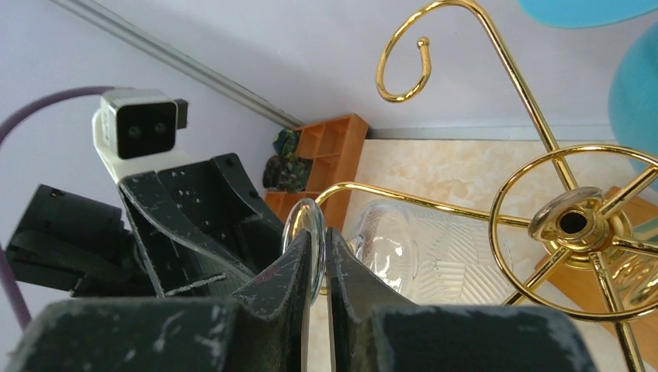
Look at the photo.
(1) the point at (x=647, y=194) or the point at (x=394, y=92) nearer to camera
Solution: the point at (x=647, y=194)
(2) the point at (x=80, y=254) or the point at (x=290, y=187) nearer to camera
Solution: the point at (x=80, y=254)
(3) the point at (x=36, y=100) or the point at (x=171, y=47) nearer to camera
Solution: the point at (x=36, y=100)
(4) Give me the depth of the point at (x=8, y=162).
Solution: 575 millimeters
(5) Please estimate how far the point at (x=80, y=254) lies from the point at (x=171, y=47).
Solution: 554 millimeters
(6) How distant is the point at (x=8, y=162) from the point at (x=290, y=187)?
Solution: 504 millimeters
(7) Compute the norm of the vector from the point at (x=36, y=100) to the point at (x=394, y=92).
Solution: 627 millimeters
